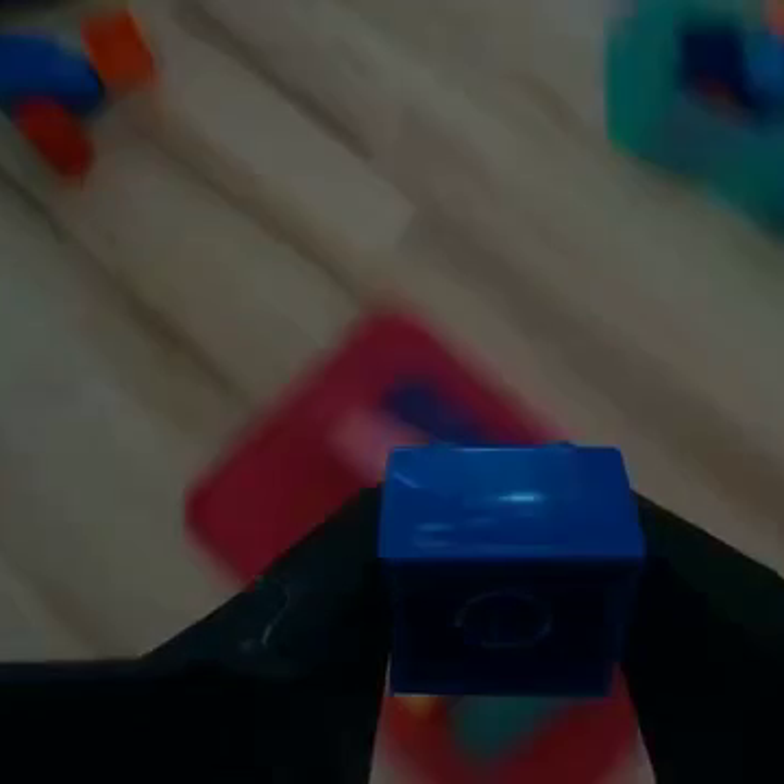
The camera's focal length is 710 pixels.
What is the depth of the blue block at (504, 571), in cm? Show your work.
Actual size: about 2.9 cm
Opposite edges: (384, 571), (639, 571)
Apparent size = 639 - 384 = 255 px
Depth = focal length * actual size / apparent size = 710 * 2.9 / 255 = 8.1 cm
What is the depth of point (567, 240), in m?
0.366
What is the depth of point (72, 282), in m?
0.385
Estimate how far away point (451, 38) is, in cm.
40.9
